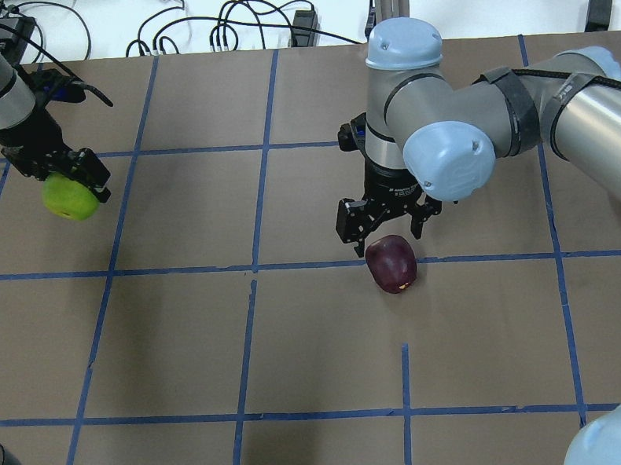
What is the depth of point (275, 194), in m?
0.949
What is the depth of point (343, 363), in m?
0.825
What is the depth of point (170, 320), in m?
0.864
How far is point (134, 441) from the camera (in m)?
0.790
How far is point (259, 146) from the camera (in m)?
0.992
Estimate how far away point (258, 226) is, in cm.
93.1
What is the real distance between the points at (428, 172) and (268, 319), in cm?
45.8
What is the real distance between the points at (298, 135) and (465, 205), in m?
0.332
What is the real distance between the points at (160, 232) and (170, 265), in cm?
7.2
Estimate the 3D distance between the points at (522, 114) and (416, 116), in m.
0.098
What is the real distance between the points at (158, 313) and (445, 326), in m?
0.453
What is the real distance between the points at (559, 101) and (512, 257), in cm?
41.2
